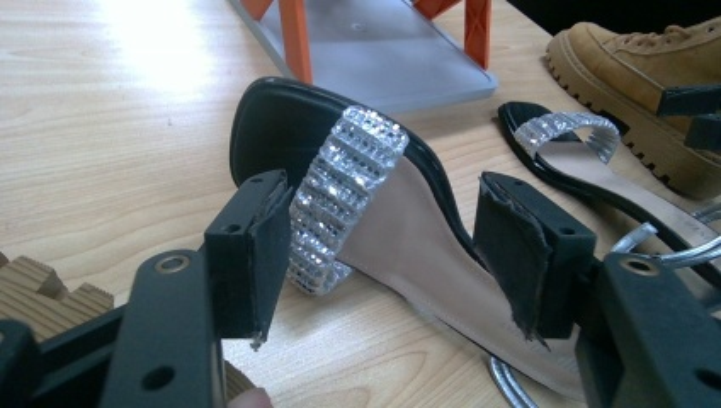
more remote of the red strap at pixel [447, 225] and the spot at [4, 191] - Red strap not found.
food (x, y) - Can't see any food.
sparkly strap pixel - [344, 199]
